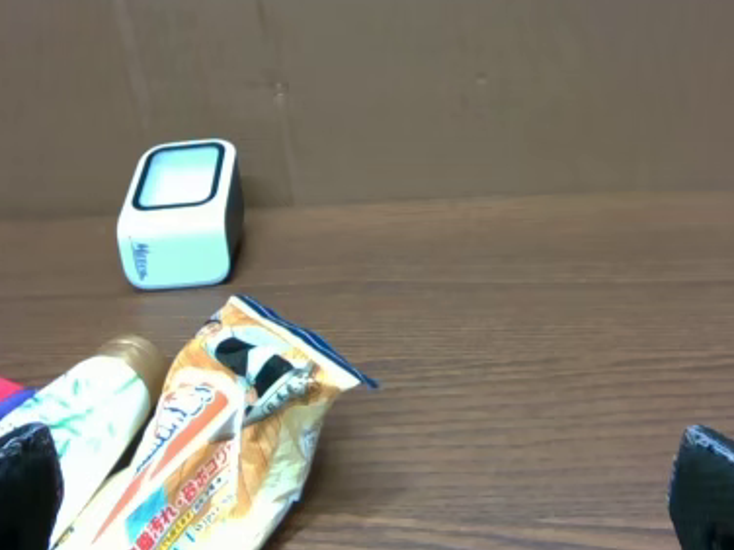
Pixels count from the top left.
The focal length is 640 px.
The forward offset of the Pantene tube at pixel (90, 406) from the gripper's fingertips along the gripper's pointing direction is 19.3 cm.
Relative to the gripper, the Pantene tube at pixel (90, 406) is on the left.
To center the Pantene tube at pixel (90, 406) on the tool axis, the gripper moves 14.5 cm left and 15.5 cm down.
